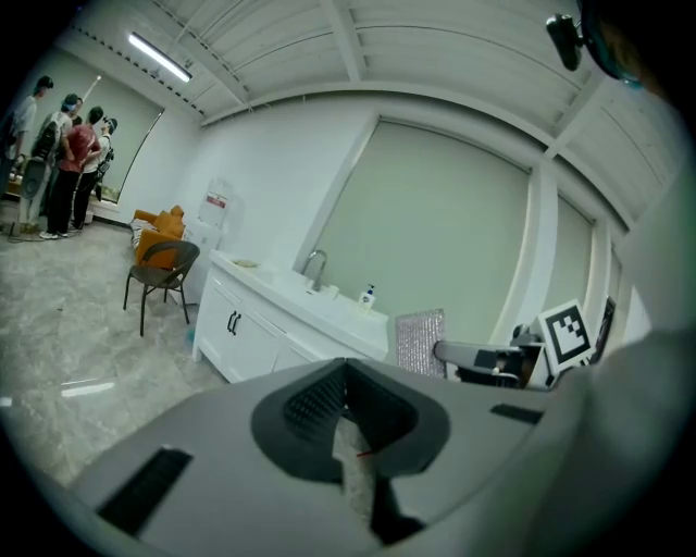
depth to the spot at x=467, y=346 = 162 millimeters
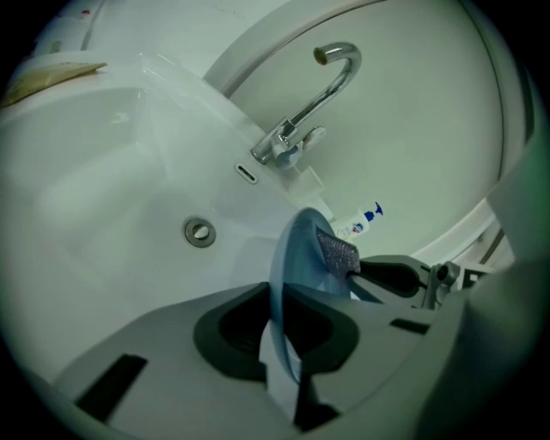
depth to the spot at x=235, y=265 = 260 millimeters
